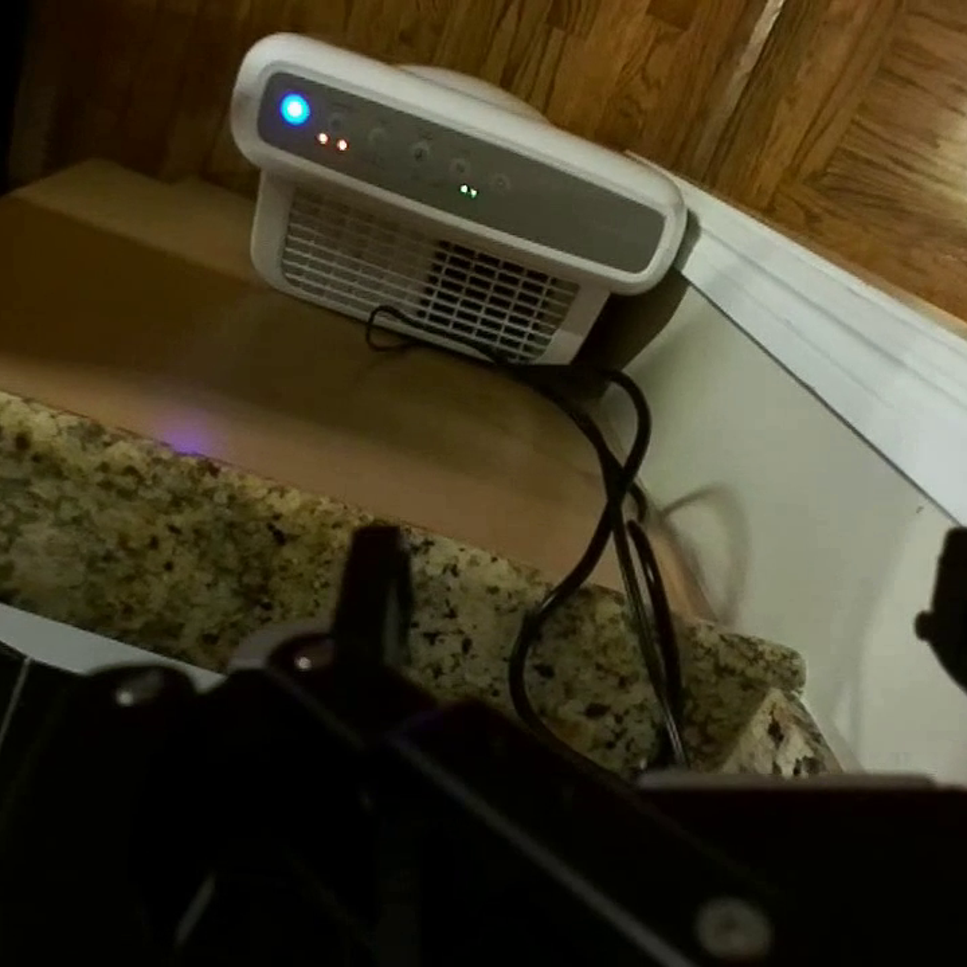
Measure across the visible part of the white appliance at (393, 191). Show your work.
Physical span ≈ 41.4 cm
Endpoints: (234, 138), (657, 279)
Span in the image = √((657 − 234)² + (279 − 138)²) = 446 px
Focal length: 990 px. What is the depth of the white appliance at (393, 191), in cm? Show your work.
Depth = focal length × physical span ÷ span in the image = 990 × 41.4 ÷ 446 = 91.9 cm
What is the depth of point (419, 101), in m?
0.88
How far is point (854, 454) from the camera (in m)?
0.59
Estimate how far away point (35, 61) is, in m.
1.34
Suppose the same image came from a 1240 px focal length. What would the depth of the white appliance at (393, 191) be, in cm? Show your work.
Depth = focal length × physical span ÷ span in the image = 1240 × 41.4 ÷ 446 = 115.1 cm
